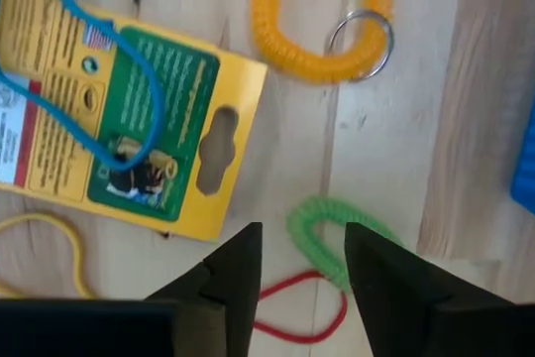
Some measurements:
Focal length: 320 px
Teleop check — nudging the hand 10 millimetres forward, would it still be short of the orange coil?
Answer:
yes
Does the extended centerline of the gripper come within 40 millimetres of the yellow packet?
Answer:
no
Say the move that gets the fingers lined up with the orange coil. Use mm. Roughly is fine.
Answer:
8 to the right / 52 up
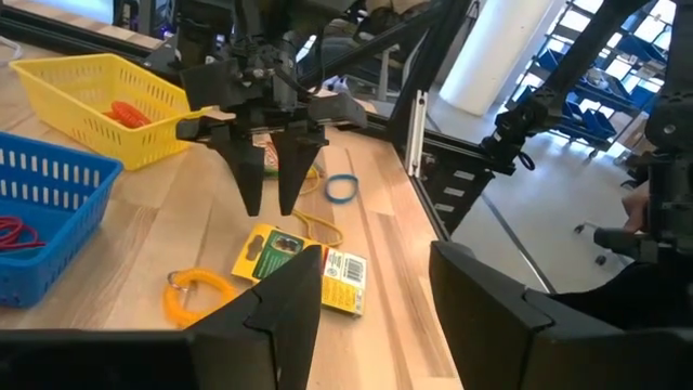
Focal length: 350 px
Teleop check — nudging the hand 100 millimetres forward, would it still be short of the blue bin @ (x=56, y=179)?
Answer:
yes
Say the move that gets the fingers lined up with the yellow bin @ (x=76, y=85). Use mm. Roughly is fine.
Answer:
319 to the left / 42 up
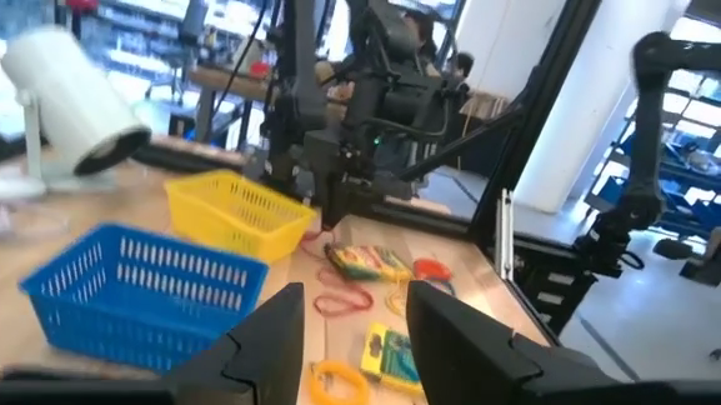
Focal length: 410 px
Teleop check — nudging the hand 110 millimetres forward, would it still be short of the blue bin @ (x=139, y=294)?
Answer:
yes
